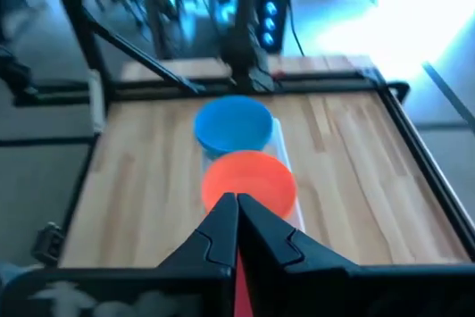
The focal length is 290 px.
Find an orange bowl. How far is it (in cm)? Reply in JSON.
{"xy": [248, 172], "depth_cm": 42.1}
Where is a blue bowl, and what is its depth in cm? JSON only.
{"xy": [235, 120], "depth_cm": 49.5}
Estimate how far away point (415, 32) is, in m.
2.613
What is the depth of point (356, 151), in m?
0.654
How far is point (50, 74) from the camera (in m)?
2.399
